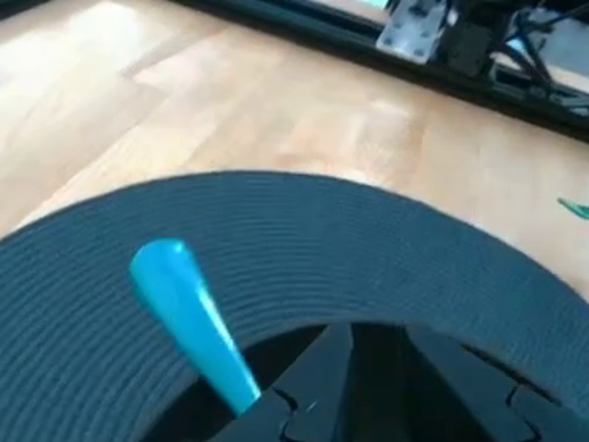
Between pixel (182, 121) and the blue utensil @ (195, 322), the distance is 0.258 meters.
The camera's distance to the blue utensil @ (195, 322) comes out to 0.134 meters.
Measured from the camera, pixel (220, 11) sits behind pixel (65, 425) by 0.314 meters.
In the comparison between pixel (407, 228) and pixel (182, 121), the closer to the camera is pixel (407, 228).
